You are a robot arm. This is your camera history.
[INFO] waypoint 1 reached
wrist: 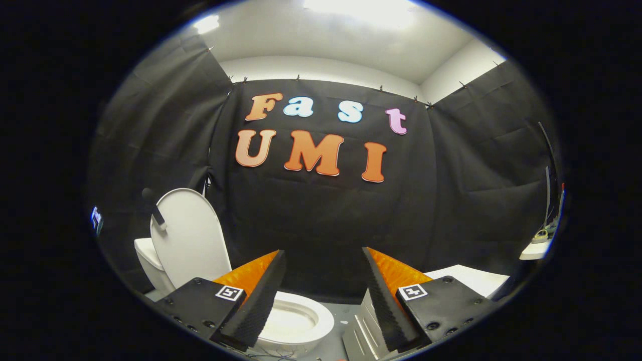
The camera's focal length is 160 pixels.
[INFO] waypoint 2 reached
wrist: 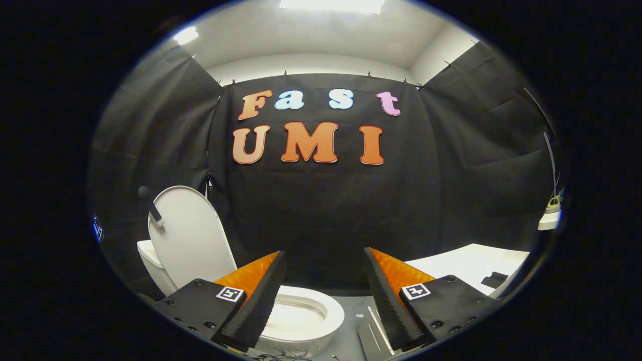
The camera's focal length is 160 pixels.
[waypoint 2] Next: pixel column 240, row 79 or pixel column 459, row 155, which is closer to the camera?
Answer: pixel column 459, row 155
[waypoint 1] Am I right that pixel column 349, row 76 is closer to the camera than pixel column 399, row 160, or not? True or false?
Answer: false
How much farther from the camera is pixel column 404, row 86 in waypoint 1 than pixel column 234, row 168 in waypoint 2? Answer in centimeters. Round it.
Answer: 26 cm
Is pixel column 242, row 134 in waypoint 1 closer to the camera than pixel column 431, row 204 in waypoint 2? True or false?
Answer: false
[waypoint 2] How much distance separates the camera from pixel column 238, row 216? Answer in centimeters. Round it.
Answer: 116 cm
